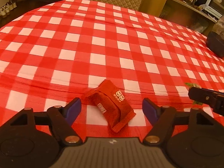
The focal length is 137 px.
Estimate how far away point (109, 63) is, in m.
0.243
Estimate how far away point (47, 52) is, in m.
0.221
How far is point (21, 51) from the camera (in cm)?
20.5
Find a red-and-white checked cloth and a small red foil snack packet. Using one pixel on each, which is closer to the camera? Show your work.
Red-and-white checked cloth: at (97, 38), depth ~ 28.7 cm
Small red foil snack packet: at (110, 106), depth ~ 16.1 cm
Depths: 16.1 < 28.7
Answer: small red foil snack packet
